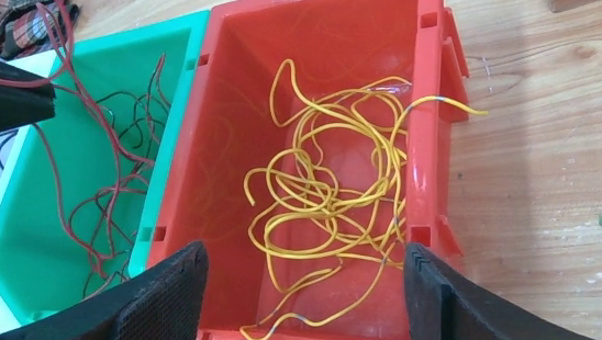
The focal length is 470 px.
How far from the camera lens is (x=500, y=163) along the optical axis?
0.752 ft

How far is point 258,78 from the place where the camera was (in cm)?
26.5

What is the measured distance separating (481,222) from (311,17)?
129mm

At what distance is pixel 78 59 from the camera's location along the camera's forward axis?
0.302 meters

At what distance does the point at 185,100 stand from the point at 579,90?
0.193m

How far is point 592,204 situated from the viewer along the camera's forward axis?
0.664ft

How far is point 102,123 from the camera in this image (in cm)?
31.9

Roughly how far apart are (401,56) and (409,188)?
0.354 ft

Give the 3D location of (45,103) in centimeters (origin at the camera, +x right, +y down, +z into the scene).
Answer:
(-11.8, -3.0, 22.5)

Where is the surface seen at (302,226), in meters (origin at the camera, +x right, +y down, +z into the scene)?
(0.001, 0.032, 0.263)

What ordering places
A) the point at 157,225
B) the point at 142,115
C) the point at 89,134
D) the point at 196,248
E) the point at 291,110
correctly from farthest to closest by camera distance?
the point at 142,115
the point at 89,134
the point at 291,110
the point at 157,225
the point at 196,248

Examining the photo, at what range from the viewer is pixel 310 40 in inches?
9.73

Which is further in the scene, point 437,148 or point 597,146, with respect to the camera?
point 597,146

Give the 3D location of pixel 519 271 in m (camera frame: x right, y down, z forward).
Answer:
(0.098, 0.046, 0.205)

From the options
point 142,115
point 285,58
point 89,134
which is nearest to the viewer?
point 285,58

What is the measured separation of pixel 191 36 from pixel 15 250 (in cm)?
15.5

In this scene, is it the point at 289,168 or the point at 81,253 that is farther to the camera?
the point at 81,253

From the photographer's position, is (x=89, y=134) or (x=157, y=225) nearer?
(x=157, y=225)

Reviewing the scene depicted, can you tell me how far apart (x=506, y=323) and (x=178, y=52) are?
0.242 metres

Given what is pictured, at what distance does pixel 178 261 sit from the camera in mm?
125

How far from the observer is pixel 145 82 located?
31.3cm

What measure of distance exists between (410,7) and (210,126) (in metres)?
0.108

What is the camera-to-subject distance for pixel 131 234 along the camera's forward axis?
32.1cm
